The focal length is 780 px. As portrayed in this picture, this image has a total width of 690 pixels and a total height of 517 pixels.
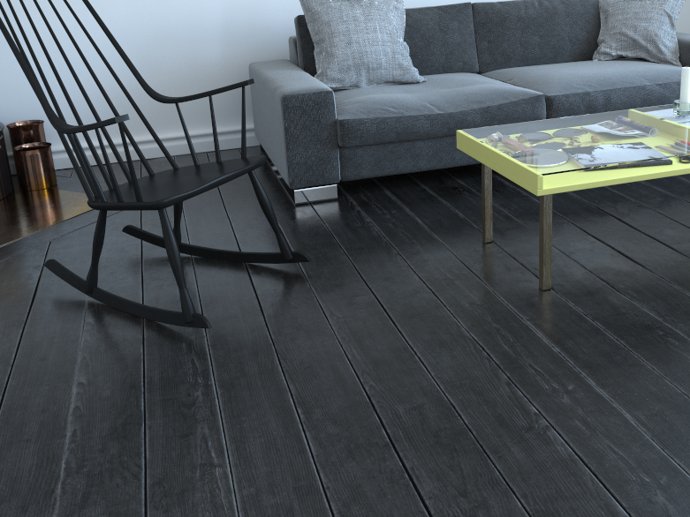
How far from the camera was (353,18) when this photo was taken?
11.7ft

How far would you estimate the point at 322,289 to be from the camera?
2497mm

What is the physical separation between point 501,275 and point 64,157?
2.58 m

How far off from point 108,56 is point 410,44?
1557mm

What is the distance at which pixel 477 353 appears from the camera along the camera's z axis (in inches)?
81.5

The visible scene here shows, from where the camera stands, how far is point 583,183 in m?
2.20

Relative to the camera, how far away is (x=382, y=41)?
358cm

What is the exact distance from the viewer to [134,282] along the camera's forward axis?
8.69 feet

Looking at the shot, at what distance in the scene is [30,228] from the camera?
3227mm

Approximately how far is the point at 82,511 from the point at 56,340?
792 mm

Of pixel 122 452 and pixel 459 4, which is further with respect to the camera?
pixel 459 4

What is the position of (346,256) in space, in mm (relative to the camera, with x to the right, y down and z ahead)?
(7, -10, 2740)

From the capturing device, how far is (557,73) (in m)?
3.67

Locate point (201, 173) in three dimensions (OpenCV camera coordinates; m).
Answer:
(-0.46, -0.27, 2.48)

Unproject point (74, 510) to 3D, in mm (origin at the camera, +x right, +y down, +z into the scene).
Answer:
(-534, 495, 1624)

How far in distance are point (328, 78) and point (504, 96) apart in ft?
2.70

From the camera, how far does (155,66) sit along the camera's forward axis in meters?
4.03

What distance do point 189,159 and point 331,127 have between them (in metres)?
1.21

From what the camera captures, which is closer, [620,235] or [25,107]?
[620,235]

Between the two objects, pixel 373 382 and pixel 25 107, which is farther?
pixel 25 107

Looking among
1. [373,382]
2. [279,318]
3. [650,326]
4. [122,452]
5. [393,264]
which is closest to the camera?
[122,452]

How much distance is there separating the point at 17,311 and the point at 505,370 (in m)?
1.52

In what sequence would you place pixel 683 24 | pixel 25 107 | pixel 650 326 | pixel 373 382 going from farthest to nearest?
pixel 683 24
pixel 25 107
pixel 650 326
pixel 373 382
